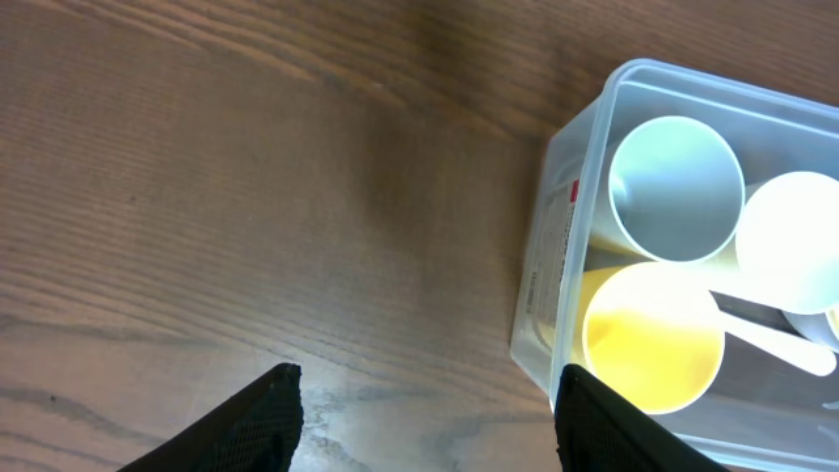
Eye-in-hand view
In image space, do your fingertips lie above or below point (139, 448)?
The fingertips appear above point (139, 448) in the frame.

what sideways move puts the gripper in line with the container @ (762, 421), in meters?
Roughly 0.253 meters right.

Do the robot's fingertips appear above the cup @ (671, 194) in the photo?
No.

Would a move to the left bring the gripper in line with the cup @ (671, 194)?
no

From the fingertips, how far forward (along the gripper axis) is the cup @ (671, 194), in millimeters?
About 175 millimeters.

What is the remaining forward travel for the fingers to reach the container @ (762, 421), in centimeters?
Still 15.0 centimeters.

